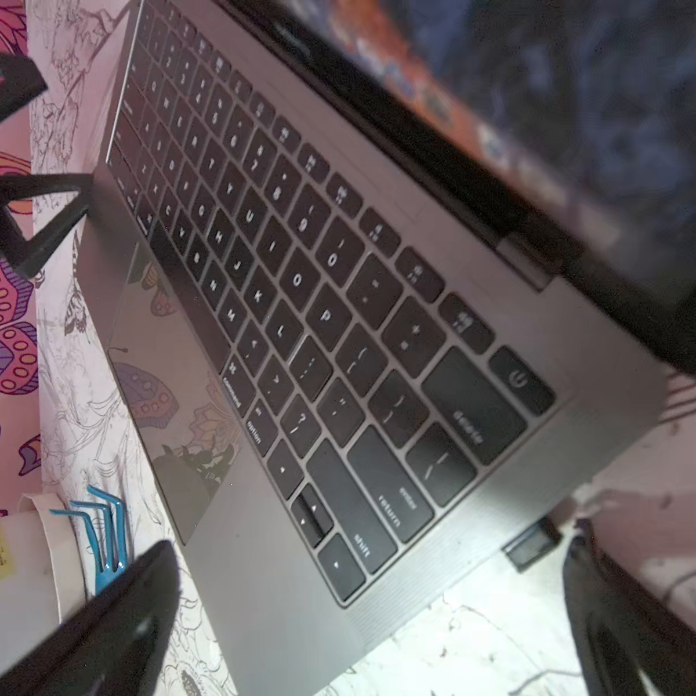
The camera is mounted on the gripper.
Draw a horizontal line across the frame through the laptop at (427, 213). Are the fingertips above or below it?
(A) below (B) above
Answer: A
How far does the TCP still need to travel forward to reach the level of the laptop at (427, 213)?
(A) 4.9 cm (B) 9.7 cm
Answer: A
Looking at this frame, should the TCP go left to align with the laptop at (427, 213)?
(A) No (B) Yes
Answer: A
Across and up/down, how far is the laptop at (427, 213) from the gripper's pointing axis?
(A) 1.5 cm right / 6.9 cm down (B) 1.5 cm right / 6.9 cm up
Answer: B
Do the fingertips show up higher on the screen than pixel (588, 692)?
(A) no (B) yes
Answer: B
